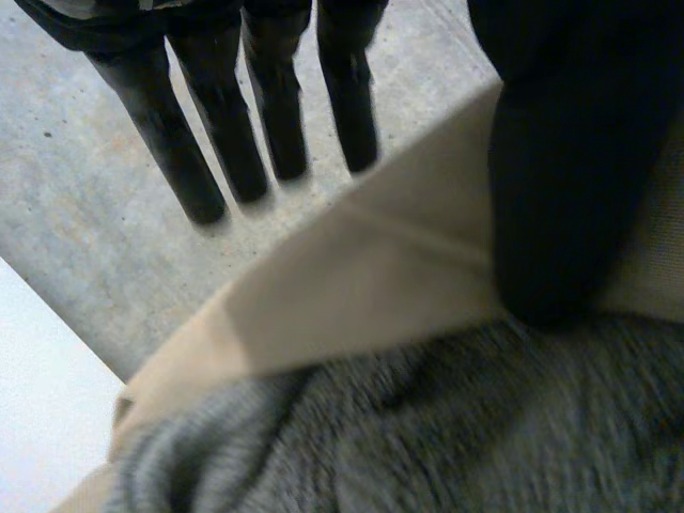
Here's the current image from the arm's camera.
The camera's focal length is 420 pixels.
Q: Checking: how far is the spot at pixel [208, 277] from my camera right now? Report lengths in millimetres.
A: 471
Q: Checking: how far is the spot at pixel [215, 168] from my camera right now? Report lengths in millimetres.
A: 476
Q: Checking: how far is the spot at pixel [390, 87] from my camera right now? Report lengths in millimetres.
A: 499
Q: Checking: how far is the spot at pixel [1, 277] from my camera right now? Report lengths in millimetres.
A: 430
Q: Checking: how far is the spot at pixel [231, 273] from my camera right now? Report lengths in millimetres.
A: 473
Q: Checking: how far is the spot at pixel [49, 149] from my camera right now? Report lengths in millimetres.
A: 457
